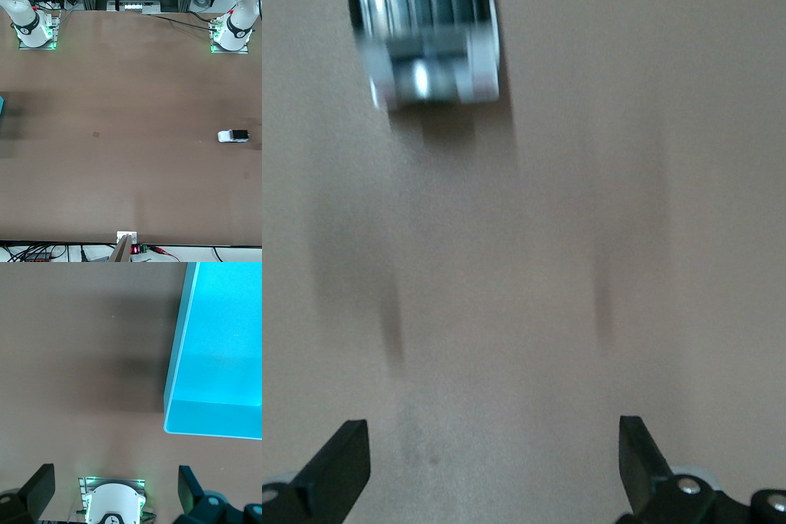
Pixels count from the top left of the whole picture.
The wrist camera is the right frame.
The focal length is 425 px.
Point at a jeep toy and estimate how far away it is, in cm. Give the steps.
Position in the image: (432, 54)
Opposite edges: (362, 57), (500, 43)
Size in the image = √((500 − 362)² + (57 − 43)²) = 139 px
Physical size ≈ 4.9 cm
Distance from the camera = focal length × physical size / size in the image = 425 × 4.9 / 139 = 15.0 cm
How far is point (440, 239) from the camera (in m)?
0.183
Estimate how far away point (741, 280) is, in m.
0.201
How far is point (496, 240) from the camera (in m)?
0.186
